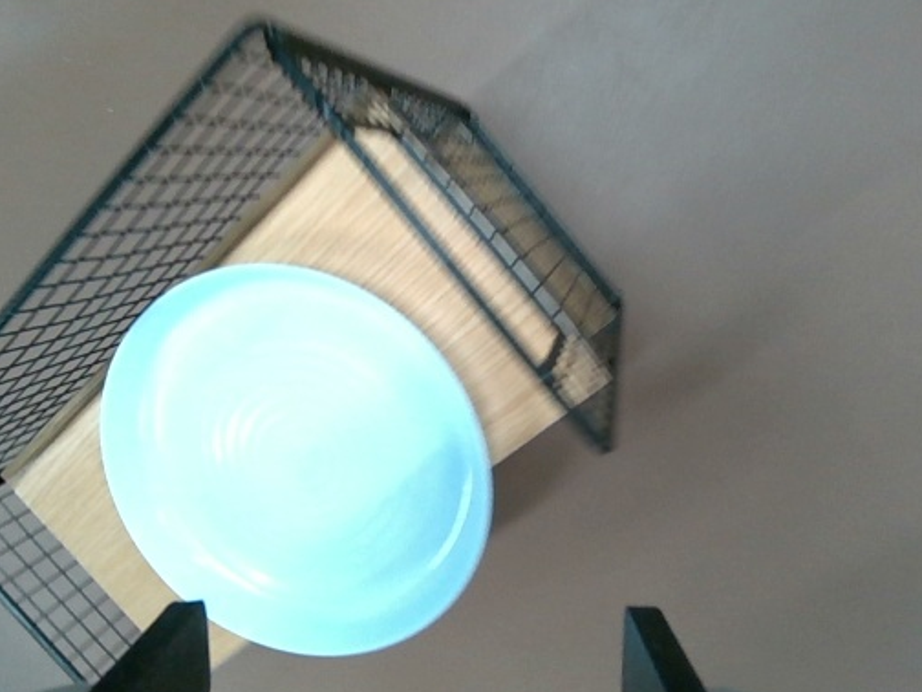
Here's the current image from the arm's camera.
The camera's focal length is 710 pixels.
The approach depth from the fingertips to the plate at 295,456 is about 151 mm.
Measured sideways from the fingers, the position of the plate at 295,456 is 65 mm left.
